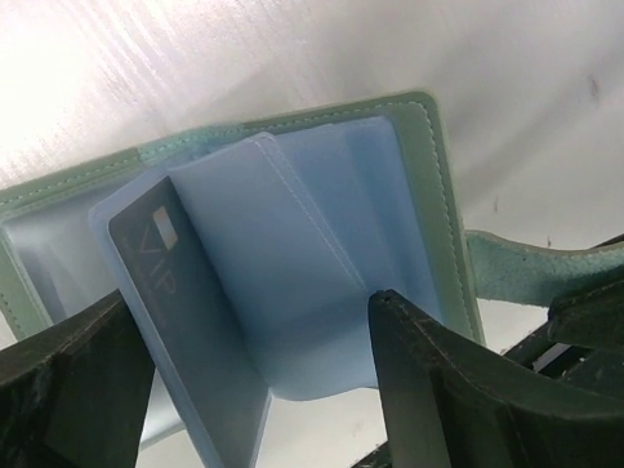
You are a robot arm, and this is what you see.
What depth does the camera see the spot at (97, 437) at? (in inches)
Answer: 4.0 in
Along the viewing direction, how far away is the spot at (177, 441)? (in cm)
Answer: 19.5 cm
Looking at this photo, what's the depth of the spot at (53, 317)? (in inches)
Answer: 6.3 in
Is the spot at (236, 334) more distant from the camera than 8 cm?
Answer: Yes
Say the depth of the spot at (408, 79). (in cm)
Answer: 18.5 cm
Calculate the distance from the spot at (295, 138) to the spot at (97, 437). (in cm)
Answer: 8.5 cm
